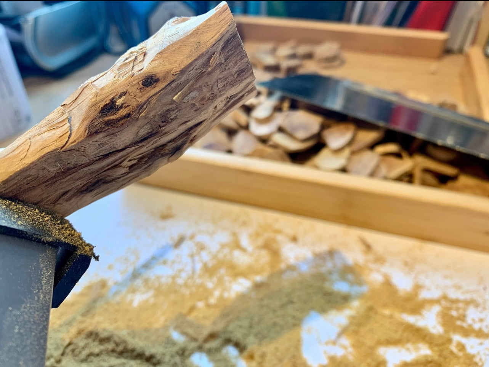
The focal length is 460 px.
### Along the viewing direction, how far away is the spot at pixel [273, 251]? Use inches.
Around 12.7 inches.

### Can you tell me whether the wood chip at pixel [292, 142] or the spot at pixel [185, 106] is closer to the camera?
It's the spot at pixel [185, 106].

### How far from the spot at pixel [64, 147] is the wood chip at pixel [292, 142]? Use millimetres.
Roughly 195 millimetres in a straight line.

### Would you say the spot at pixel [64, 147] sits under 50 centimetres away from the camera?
Yes

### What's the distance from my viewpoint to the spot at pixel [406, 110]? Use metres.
It's about 0.368 metres away.

